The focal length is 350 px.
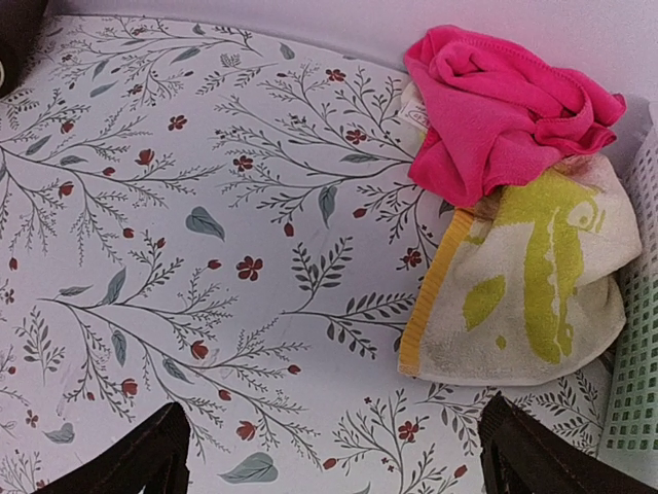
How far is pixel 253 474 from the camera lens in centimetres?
17.0

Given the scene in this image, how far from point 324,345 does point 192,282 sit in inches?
3.60

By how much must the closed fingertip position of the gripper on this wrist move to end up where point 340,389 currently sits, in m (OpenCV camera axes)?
(0.005, 0.033, 0.102)

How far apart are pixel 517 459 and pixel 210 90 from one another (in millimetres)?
318

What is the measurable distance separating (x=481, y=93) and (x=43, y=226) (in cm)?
35.9

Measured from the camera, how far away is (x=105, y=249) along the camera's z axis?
0.210m

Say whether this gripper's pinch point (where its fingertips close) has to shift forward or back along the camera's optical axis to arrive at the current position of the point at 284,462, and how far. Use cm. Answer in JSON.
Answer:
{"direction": "forward", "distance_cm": 8.2}

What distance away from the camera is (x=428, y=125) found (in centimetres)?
25.6

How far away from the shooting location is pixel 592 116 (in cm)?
23.5

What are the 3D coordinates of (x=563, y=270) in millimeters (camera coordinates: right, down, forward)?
(162, 18, 206)

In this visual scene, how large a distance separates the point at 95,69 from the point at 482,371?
44.1cm

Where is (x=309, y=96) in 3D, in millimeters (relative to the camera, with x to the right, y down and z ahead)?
(-18, -126, 280)

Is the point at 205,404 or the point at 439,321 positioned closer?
the point at 205,404

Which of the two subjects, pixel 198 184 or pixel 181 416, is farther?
pixel 198 184

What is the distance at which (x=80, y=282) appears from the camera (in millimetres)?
199

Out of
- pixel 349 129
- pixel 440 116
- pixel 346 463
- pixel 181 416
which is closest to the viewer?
pixel 181 416

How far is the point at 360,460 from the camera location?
0.589ft

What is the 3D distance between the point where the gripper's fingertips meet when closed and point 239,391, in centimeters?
11.5

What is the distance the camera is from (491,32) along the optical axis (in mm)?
258

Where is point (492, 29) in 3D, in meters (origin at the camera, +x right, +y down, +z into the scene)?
(0.148, -0.196, 0.254)

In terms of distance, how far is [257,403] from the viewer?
0.613ft

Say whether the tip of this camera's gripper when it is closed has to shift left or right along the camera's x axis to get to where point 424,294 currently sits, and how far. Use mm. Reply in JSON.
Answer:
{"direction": "right", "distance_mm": 57}

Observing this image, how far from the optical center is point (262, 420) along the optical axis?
0.183 metres

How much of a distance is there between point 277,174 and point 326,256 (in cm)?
7.1

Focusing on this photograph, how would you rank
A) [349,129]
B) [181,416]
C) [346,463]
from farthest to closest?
1. [349,129]
2. [346,463]
3. [181,416]

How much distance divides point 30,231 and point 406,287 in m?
0.291

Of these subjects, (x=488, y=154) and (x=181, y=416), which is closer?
(x=181, y=416)
